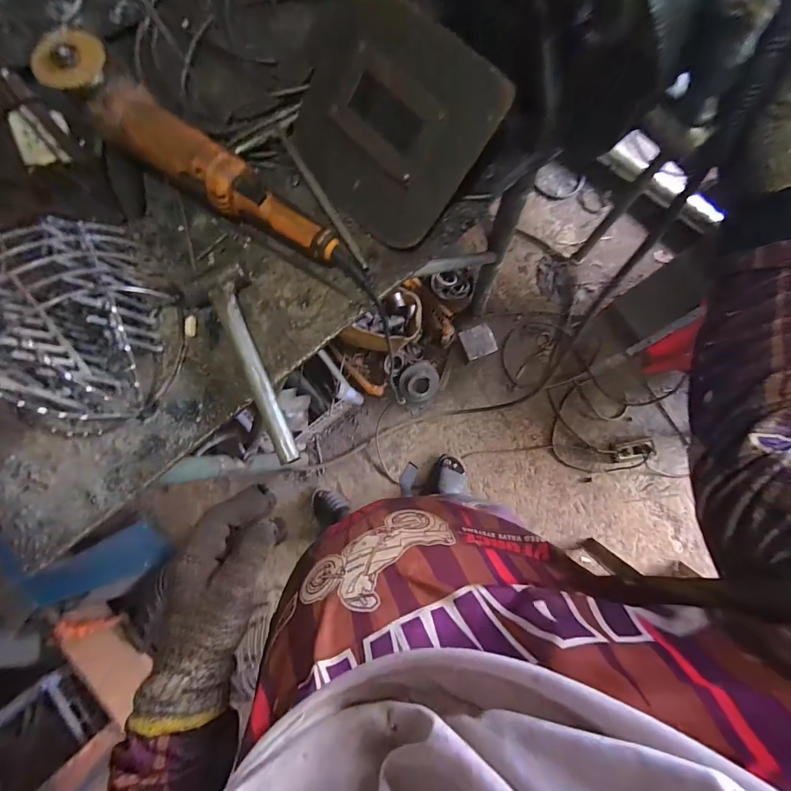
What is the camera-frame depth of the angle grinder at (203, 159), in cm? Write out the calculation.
Edges: (46, 33), (323, 263)
True size parallel to the image plane ≈ 40.3 cm
Size in pixels = √((323 − 46)² + (263 − 33)²) = 360 px
Focal length ≈ 370 px
Distance = focal length × true size / size in pixels = 370 × 40.3 / 360 = 41.4 cm
